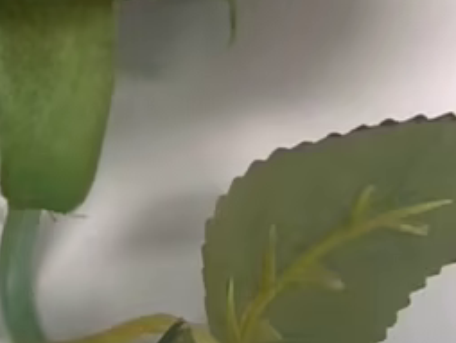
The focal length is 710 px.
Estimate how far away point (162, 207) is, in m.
0.103
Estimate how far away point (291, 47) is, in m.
0.102
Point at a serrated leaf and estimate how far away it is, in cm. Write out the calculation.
Position in the image: (386, 212)
Endpoints: (308, 143), (429, 276)
Apparent size = √((429 − 308)² + (276 − 143)²) = 180 px
True size ≈ 2.3 cm
Distance from the camera = focal length × true size / apparent size = 710 × 2.3 / 180 = 9.1 cm
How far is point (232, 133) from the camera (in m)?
0.103
